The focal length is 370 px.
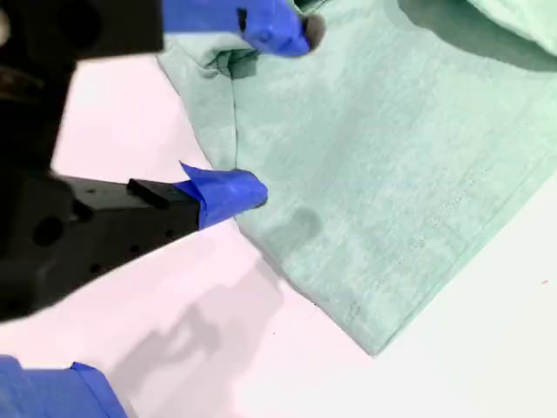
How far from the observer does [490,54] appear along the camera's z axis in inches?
6.95

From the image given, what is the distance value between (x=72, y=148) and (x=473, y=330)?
0.239 metres

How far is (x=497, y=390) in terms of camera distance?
14.0 cm

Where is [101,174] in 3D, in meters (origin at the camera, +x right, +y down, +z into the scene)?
(-0.114, -0.017, 0.220)

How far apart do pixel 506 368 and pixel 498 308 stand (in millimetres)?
23

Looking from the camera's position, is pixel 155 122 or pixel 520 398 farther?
pixel 155 122

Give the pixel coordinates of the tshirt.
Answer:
(392, 157)

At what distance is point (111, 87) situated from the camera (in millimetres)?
242

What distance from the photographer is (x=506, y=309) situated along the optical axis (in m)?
0.147

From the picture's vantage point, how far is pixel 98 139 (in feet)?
0.751

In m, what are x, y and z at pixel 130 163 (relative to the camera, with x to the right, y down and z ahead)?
(-0.096, -0.024, 0.217)

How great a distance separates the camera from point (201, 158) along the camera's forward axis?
208 millimetres

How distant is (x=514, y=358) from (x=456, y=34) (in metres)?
0.155

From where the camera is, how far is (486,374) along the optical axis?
14.2cm

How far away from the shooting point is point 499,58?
176 mm

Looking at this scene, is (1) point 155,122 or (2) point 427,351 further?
(1) point 155,122

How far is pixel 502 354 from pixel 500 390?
13 mm
